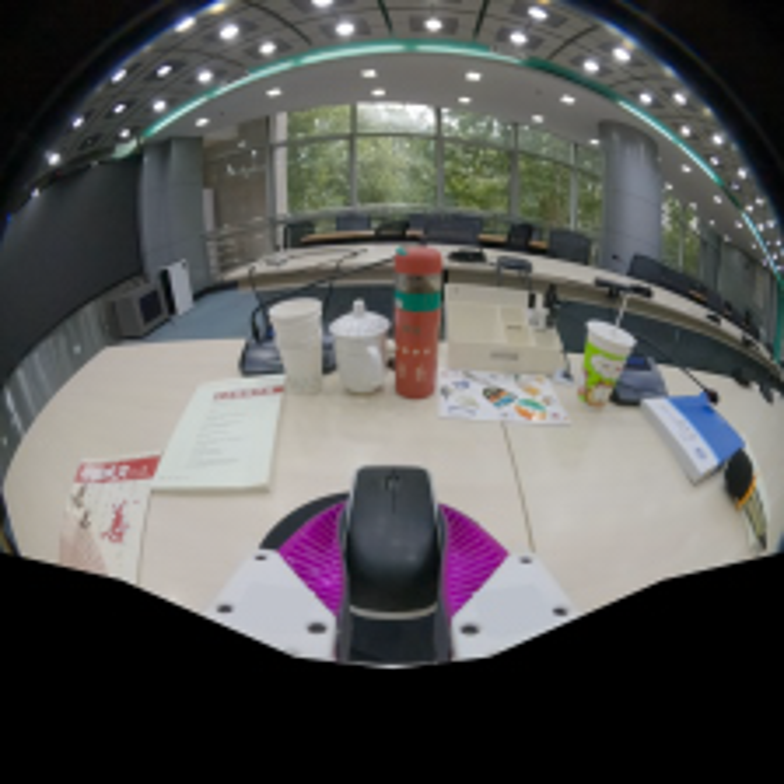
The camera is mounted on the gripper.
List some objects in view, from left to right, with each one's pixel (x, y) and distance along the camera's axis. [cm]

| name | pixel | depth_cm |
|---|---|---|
| white paper document | [225, 439] | 38.0 |
| black desk microphone | [260, 355] | 54.9 |
| white paper cup | [302, 365] | 46.1 |
| white lidded mug | [362, 337] | 41.8 |
| red thermos bottle | [418, 267] | 37.0 |
| colorful sticker sheet | [460, 393] | 48.4 |
| beige box | [484, 327] | 55.1 |
| white paper cup | [607, 348] | 37.5 |

